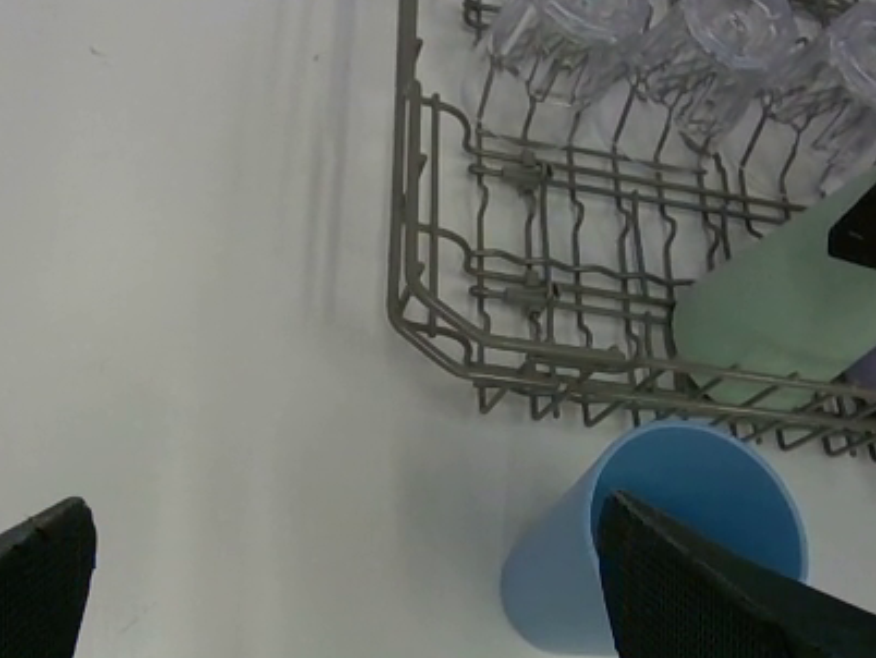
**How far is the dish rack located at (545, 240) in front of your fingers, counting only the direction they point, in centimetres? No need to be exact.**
30 cm

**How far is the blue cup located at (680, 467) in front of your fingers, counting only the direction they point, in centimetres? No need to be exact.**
12 cm

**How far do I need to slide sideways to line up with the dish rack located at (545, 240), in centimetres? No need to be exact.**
11 cm right

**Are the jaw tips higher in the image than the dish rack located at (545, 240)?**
no

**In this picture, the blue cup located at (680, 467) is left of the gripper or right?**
right

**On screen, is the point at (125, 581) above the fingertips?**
no

